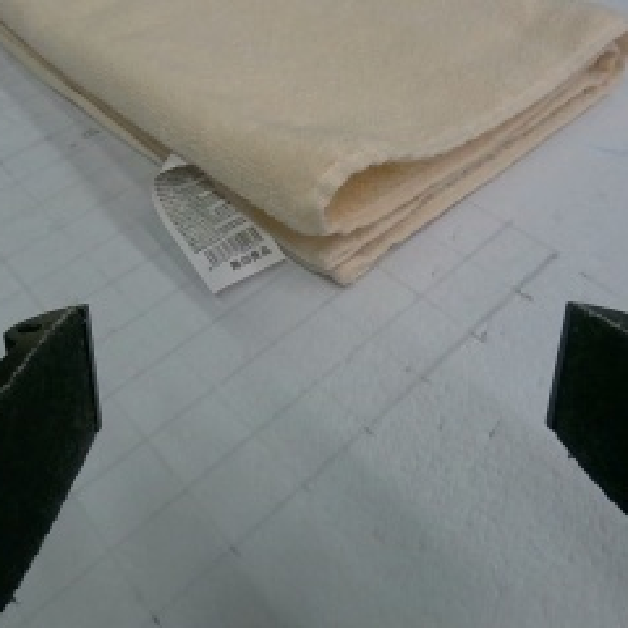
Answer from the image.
the white label at pixel x=218, y=236 to the towel at pixel x=325, y=90 dist ... 7 cm.
the white label at pixel x=218, y=236 range from camera ... 20 cm.
